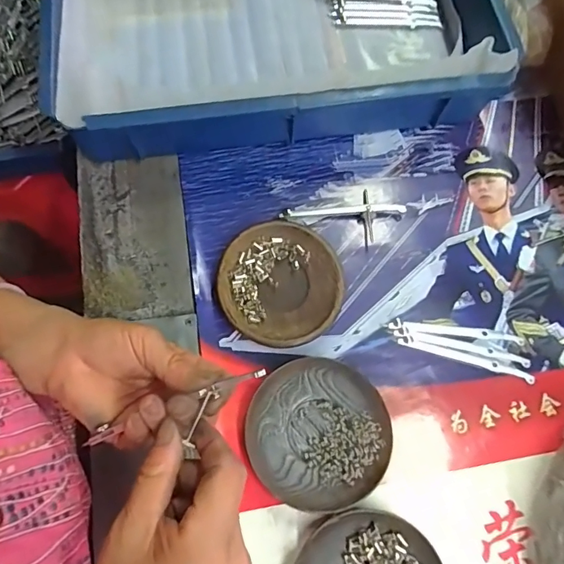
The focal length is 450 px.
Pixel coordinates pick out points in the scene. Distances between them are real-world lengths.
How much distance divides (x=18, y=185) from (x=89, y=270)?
317mm

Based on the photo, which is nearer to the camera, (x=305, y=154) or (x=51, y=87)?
(x=51, y=87)

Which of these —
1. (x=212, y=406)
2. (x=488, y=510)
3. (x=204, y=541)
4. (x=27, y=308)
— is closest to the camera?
(x=204, y=541)

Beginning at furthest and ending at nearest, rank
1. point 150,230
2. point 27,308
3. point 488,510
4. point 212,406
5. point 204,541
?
point 150,230 → point 488,510 → point 27,308 → point 212,406 → point 204,541

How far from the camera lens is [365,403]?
379 mm

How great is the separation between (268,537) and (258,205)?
0.291 meters

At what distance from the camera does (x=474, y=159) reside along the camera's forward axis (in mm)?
460

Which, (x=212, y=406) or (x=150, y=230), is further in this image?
(x=150, y=230)

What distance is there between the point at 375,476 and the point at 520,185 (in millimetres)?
314

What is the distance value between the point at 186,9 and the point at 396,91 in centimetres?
27.3

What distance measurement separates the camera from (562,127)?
472mm

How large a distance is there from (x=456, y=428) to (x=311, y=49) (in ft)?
1.424

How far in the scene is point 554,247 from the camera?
0.430 meters

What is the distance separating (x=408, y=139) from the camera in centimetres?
46.8

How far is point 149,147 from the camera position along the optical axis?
0.433 metres

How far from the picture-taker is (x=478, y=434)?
0.385 metres

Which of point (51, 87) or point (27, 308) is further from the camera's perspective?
point (51, 87)

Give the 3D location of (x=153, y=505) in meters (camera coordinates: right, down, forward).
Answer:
(-0.066, 0.115, 0.232)

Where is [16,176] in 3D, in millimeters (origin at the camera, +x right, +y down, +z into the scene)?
(-356, -142, 603)

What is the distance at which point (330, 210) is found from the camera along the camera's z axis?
442mm

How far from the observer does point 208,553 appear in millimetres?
211

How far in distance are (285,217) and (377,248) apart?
9.3 cm

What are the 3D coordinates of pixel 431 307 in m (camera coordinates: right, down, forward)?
(0.138, 0.024, 0.415)
